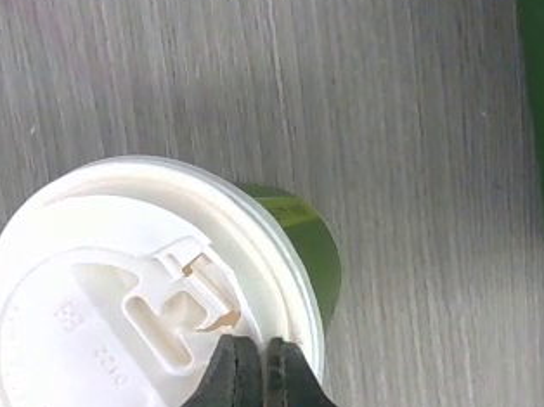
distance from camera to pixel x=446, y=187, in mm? 282
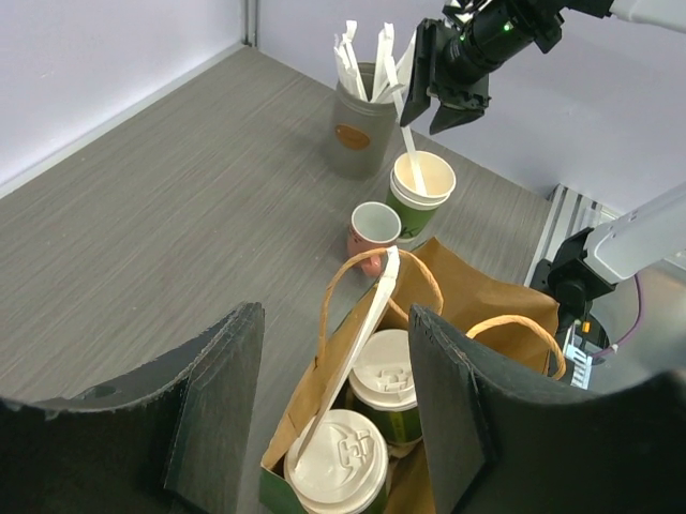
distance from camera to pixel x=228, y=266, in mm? 588
